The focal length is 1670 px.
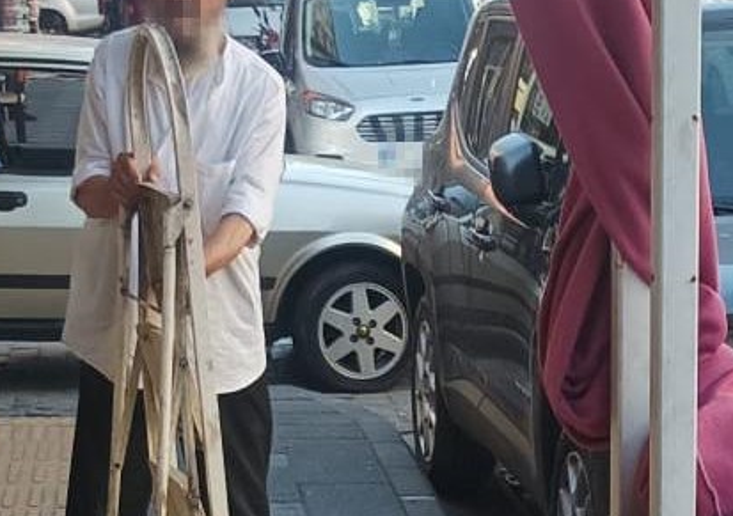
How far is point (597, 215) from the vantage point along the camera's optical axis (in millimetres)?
2565

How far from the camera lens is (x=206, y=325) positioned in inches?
136

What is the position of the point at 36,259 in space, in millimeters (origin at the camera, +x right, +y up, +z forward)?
(-1538, -7, 7928)

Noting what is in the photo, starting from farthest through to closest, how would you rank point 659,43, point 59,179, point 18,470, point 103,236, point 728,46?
point 59,179
point 18,470
point 728,46
point 103,236
point 659,43

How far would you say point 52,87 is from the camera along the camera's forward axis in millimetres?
8016

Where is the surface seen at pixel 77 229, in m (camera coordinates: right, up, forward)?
(-1.33, 0.13, 7.83)

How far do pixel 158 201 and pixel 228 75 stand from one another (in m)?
0.53

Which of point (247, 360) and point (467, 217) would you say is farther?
point (467, 217)

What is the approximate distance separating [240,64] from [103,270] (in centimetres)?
55

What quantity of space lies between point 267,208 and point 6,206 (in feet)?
14.5

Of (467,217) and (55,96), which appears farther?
(55,96)

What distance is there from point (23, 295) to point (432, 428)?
2.31m

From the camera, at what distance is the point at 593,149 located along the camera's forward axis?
251 centimetres

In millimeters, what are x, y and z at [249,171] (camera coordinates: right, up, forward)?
(-256, 191, 3686)

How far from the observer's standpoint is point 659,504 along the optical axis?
2.47m

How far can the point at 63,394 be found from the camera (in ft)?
27.6

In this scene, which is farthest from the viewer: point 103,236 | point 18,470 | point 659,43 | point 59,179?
point 59,179

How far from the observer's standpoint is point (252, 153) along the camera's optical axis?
370 cm

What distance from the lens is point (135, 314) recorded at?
340cm

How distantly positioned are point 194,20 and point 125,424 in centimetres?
89

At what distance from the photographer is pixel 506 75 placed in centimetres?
618

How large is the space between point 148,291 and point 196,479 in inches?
15.7

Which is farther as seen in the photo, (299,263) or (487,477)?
(299,263)
